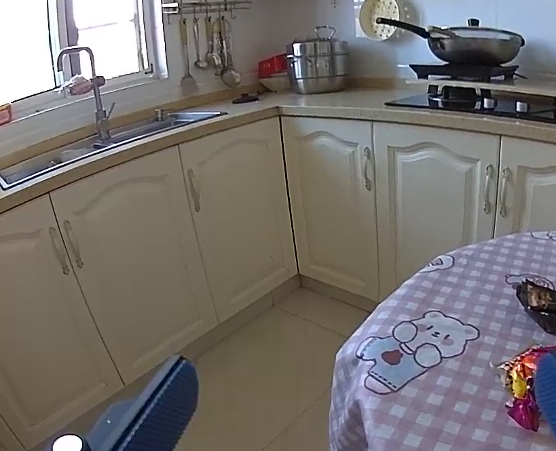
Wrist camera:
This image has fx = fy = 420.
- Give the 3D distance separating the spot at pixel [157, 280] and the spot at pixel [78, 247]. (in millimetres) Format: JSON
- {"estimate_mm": 298}
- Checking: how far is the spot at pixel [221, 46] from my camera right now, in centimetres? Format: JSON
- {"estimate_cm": 188.5}
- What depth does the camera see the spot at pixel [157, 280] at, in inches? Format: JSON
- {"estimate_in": 50.7}
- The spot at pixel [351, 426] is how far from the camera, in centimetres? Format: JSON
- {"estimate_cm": 37.9}
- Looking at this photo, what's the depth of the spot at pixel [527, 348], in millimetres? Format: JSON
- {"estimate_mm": 342}
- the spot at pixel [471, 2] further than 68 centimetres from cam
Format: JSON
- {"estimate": true}
